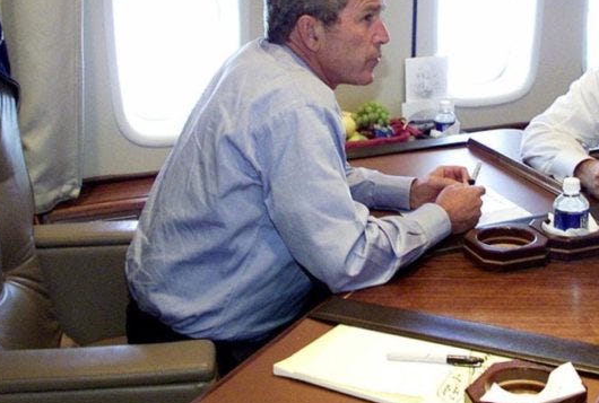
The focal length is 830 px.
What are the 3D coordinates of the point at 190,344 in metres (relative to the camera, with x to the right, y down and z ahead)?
(-0.20, 0.26, 1.55)

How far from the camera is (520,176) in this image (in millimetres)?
2144

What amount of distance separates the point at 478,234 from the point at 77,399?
853 mm

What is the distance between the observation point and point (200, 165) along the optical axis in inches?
65.7

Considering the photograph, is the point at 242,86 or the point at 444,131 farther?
the point at 444,131

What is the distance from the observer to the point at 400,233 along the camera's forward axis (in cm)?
164

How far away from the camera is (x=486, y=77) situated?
3.71 meters

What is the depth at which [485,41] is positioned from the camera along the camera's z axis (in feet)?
12.1

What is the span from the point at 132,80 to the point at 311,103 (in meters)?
1.71

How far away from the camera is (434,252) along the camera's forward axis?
1726mm

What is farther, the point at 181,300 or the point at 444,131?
the point at 444,131

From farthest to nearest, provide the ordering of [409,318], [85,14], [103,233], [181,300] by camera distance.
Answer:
[85,14], [103,233], [181,300], [409,318]

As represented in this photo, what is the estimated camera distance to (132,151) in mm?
3062

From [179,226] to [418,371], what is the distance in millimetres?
656

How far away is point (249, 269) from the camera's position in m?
1.71

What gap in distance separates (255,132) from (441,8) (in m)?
2.12

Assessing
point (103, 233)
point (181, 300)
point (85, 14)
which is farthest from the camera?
point (85, 14)

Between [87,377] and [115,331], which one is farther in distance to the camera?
[115,331]

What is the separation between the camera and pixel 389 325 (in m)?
1.41

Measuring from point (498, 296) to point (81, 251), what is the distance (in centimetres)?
111

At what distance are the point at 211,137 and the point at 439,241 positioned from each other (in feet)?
1.69

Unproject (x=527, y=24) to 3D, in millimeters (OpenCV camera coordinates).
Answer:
(995, -775, 3528)

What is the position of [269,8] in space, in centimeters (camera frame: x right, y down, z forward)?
(-6, -42, 178)
